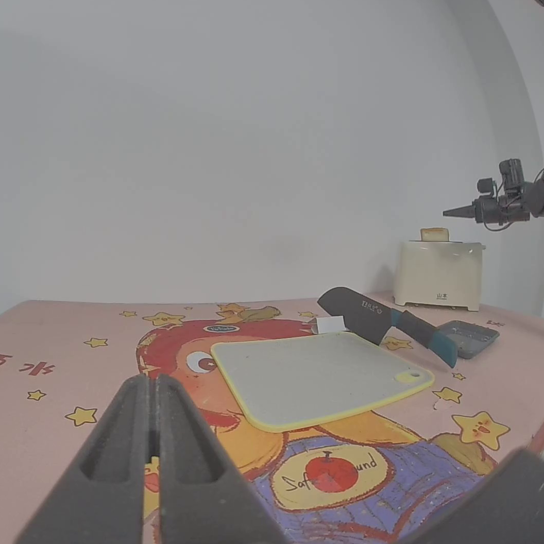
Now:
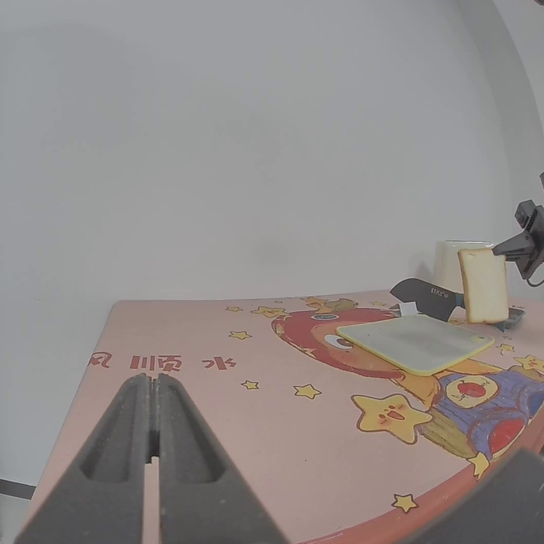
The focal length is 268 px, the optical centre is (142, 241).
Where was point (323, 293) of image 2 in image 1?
[250, 300]
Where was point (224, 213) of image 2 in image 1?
[129, 212]
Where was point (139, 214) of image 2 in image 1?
[43, 215]
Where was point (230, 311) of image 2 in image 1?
[121, 316]
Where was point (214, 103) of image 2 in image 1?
[122, 98]
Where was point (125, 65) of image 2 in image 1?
[38, 68]
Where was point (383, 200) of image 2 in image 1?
[328, 194]
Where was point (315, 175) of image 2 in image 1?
[238, 169]
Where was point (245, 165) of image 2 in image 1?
[154, 160]
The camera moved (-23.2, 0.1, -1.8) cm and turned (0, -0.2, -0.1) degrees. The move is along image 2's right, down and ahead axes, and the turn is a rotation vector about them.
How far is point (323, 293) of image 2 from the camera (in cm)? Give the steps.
Same point in image 1: (250, 300)
Lens distortion: too large to triangulate
Estimated depth ≈ 65.4 cm
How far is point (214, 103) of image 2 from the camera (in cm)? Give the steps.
Same point in image 1: (122, 98)
Lens distortion: too large to triangulate
Estimated depth ≈ 63.8 cm
